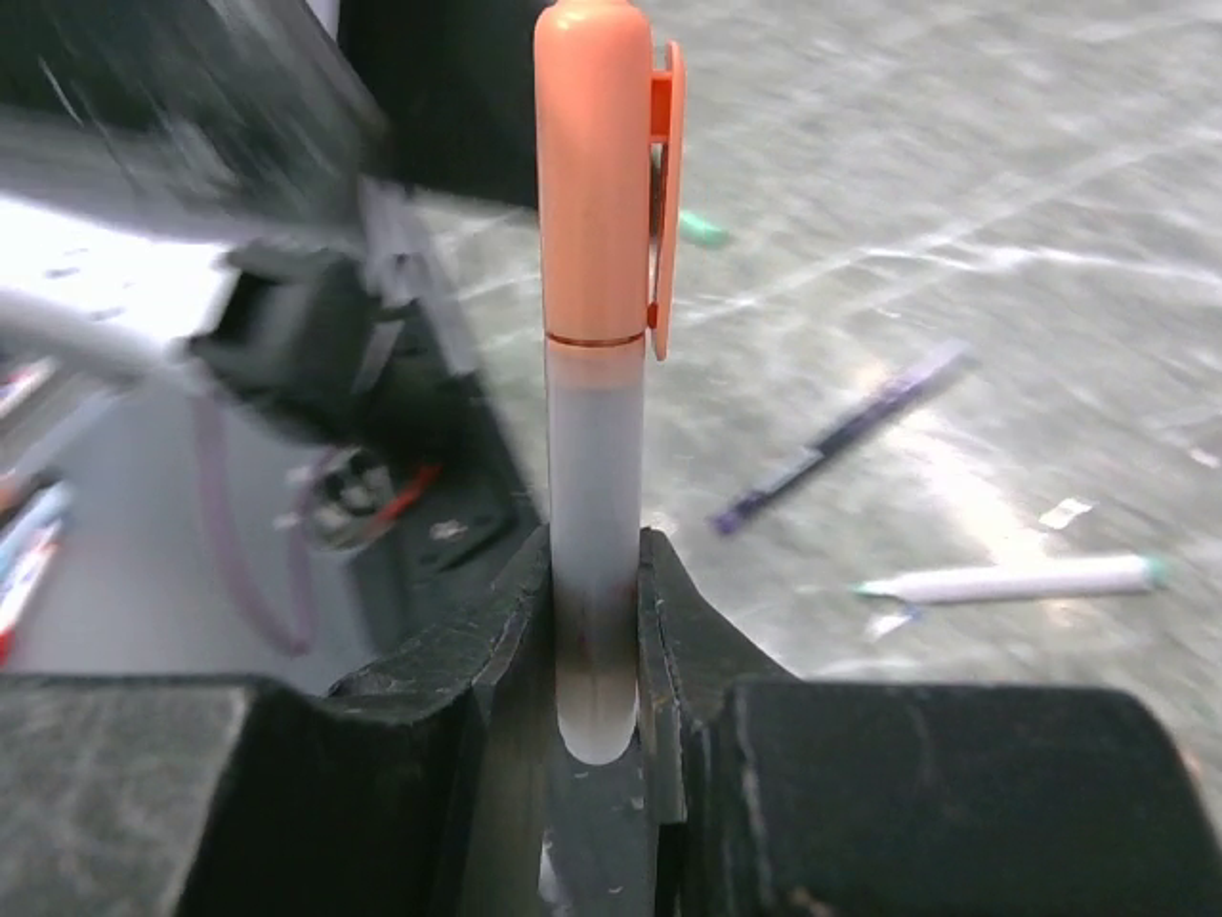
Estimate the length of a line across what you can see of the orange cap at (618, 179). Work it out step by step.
Actual size ~ 1.7 cm
Edges: (541, 179), (678, 179)
Apparent size = 678 - 541 = 137 px
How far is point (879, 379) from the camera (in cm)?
35.7
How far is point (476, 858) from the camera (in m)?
0.066
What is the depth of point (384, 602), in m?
0.435
